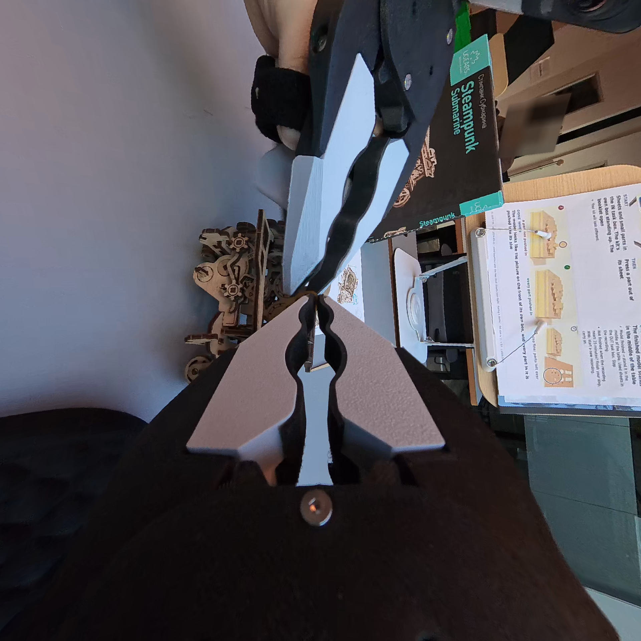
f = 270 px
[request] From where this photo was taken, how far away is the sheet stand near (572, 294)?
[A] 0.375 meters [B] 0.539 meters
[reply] [A] 0.375 meters
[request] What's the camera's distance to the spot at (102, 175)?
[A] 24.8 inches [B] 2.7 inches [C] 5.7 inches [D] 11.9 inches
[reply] [C] 5.7 inches
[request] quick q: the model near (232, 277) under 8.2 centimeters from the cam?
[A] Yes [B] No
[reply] [B] No
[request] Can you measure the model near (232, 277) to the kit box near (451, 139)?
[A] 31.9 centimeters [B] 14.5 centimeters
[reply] [A] 31.9 centimeters
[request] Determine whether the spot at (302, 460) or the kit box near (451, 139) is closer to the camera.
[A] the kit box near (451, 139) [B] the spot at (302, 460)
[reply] [B] the spot at (302, 460)
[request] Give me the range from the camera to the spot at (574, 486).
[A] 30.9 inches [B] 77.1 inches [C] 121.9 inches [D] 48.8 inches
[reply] [C] 121.9 inches
